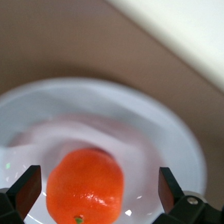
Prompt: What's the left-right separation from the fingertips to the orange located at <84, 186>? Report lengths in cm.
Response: Left by 1.2 centimeters.

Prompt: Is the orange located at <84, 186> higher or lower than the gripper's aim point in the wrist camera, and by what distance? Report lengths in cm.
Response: Down by 0.2 centimeters.

